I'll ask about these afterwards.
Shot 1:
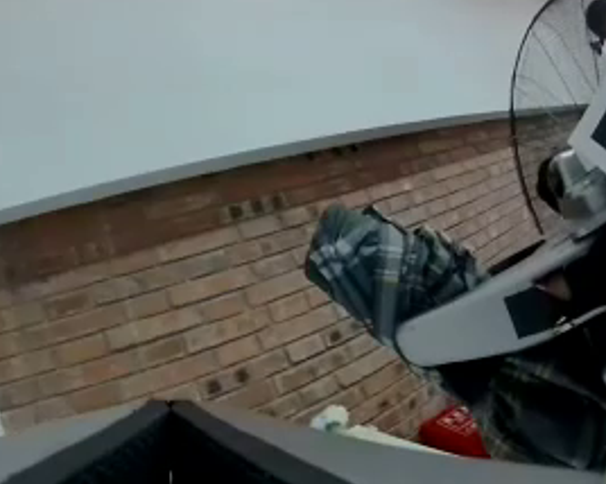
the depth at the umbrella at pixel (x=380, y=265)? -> 201 millimetres
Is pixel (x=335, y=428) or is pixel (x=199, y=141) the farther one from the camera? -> pixel (x=199, y=141)
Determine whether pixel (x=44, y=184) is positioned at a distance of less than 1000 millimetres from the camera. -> yes
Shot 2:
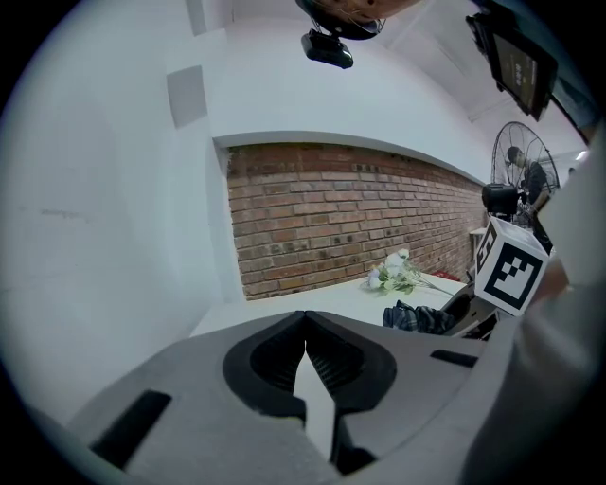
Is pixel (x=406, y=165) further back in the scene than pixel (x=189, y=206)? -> yes
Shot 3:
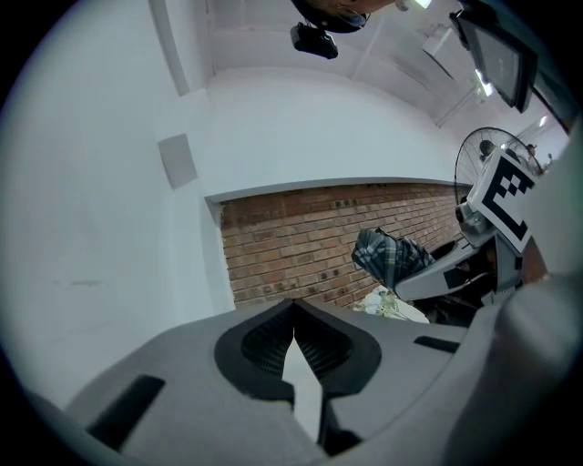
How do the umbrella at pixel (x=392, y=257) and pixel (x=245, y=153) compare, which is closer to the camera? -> the umbrella at pixel (x=392, y=257)
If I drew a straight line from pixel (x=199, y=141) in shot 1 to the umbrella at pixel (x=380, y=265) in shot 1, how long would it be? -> 695 millimetres
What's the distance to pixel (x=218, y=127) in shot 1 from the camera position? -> 818 millimetres
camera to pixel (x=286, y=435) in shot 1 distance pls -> 86 millimetres
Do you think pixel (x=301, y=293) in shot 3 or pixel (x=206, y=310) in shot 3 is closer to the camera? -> pixel (x=206, y=310) in shot 3
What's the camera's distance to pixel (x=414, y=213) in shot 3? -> 986 millimetres
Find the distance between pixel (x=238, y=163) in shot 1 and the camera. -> 895 millimetres
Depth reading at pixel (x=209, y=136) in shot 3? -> 653 millimetres
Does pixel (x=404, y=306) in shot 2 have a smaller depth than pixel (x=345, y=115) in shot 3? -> yes
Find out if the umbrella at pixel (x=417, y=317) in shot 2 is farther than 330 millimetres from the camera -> no
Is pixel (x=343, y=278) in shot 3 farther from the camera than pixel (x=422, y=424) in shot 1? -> no
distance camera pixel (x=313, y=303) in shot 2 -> 415 millimetres
